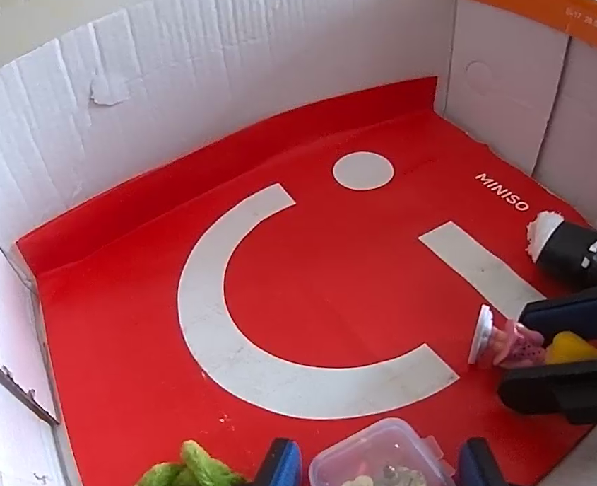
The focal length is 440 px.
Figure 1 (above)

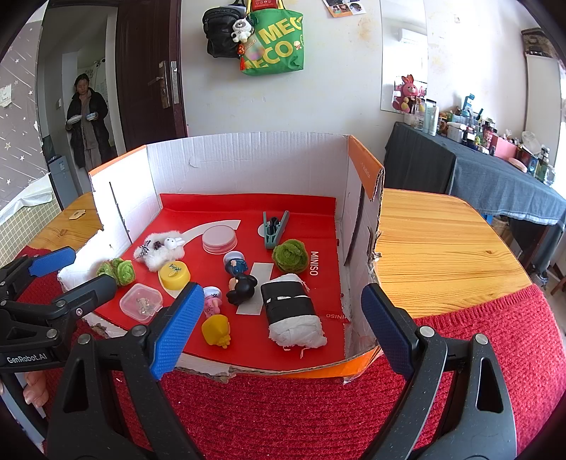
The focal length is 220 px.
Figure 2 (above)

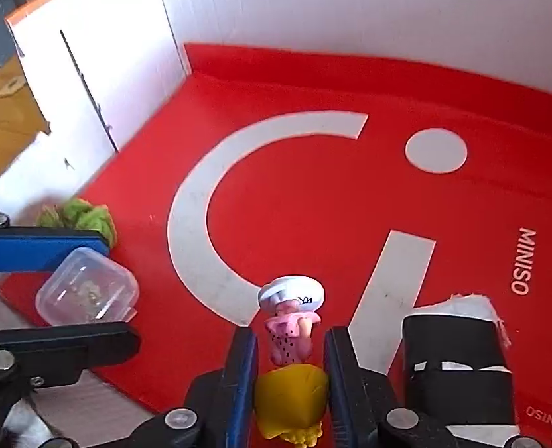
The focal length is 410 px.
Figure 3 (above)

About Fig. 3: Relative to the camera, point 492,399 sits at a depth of 9.6cm.
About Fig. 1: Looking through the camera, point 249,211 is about 21.5cm away.
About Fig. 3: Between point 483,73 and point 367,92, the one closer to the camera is point 483,73.
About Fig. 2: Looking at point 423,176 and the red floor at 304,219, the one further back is point 423,176.
